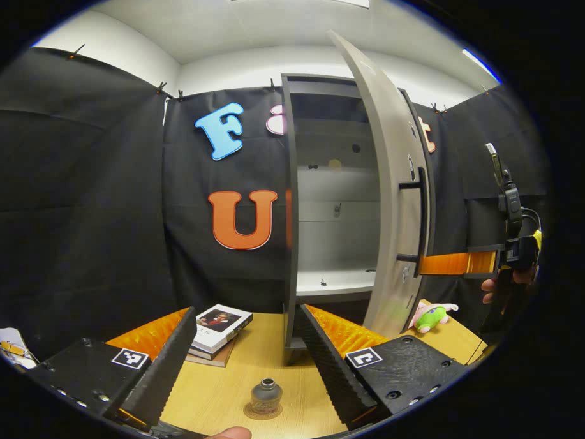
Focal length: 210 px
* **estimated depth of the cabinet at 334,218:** 68.9 cm
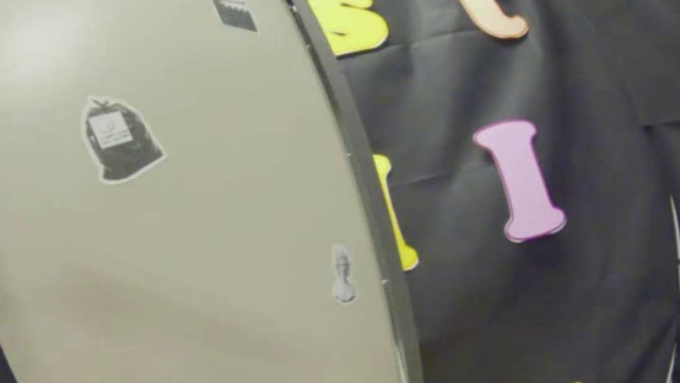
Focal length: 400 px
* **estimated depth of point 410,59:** 94.9 cm
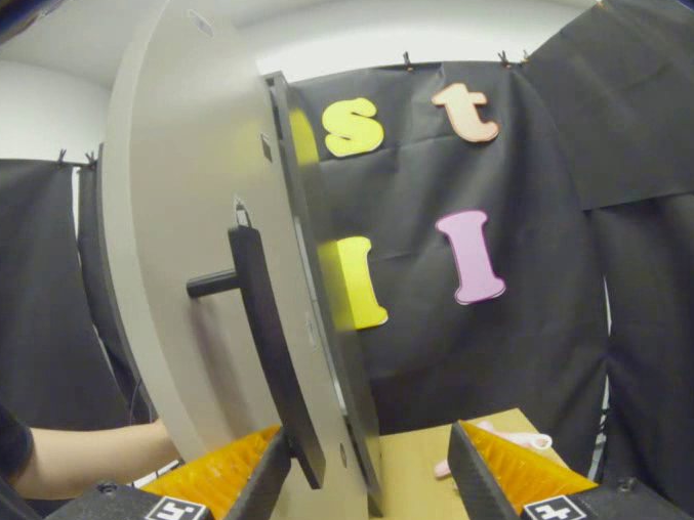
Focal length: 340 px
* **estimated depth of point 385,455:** 69.5 cm
